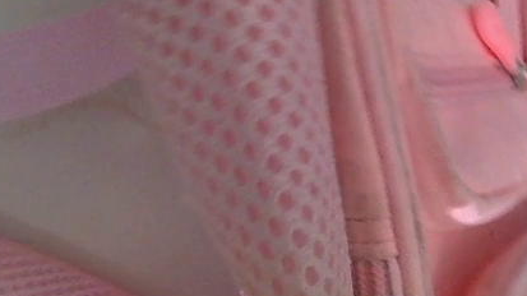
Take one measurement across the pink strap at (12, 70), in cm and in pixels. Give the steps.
True size ~ 2.5 cm
Edges: (4, 35), (24, 117)
Size in pixels = sqrt((24 - 4)**2 + (117 - 35)**2) = 84 px
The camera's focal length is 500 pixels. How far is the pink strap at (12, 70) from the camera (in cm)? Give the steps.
Distance = focal length * true size / size in pixels = 500 * 2.5 / 84 = 14.9 cm
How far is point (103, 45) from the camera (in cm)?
16.5
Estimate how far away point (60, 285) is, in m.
0.153
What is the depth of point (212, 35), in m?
0.062
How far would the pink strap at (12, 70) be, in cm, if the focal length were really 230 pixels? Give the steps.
Distance = focal length * true size / size in pixels = 230 * 2.5 / 84 = 6.8 cm
